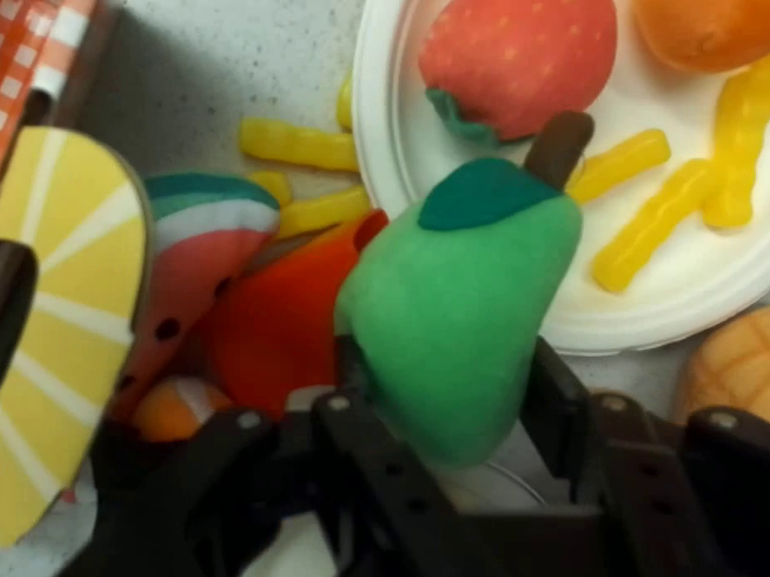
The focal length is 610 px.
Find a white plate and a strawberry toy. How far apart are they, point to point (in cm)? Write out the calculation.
White plate: pixel (382, 157), depth ≈ 18.9 cm
Strawberry toy: pixel (522, 57), depth ≈ 15.3 cm
Difference across the image ≈ 3.6 cm
Depth difference = 18.9 − 15.3 = 3.6 cm
Straight-line distance = √(difference across the image² + depth difference²) = √(3.6² + 3.6²) = 5.1 cm
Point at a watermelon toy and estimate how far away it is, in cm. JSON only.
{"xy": [196, 264], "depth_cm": 15.7}
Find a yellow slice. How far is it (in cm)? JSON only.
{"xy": [97, 273], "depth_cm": 9.8}
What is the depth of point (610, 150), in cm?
20.6
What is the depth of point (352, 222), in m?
0.183
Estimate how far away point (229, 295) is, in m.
0.179
